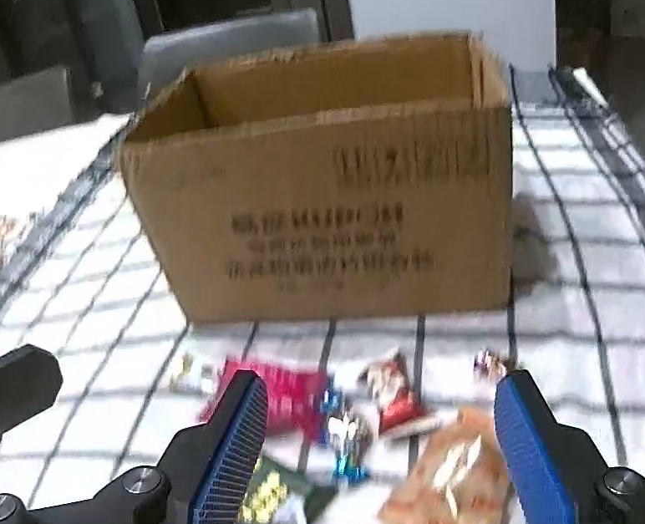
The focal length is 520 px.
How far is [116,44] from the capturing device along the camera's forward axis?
1706 millimetres

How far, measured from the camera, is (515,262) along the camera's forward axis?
1.193 feet

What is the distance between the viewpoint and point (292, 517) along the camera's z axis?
0.235 m

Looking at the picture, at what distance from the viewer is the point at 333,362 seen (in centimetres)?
33.1

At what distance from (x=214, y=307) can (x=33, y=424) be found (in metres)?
0.172

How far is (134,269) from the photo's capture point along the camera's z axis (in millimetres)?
461

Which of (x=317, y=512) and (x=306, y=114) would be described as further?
(x=306, y=114)

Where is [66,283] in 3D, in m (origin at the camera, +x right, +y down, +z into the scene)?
(-0.256, 0.023, 0.470)

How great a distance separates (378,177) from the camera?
10.72 inches

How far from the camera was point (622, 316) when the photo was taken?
300 millimetres

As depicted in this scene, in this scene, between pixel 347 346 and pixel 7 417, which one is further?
pixel 347 346

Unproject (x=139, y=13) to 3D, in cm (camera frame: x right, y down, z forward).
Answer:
(-66.7, -85.6, 158.3)

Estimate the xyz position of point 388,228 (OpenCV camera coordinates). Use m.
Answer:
(0.038, -0.019, 0.294)

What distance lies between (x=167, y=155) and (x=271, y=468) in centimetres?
18.3

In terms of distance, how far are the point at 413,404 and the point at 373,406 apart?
0.105ft

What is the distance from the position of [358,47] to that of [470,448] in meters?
0.291

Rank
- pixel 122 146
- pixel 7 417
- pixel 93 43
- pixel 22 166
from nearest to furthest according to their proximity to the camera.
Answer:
pixel 7 417, pixel 122 146, pixel 22 166, pixel 93 43

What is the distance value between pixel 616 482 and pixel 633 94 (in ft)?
8.884

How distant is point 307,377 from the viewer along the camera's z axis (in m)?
0.306

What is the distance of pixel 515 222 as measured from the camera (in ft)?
1.313

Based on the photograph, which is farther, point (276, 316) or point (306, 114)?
point (306, 114)

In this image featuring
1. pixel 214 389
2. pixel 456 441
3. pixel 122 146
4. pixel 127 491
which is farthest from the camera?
pixel 214 389

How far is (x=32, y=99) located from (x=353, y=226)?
3.128ft
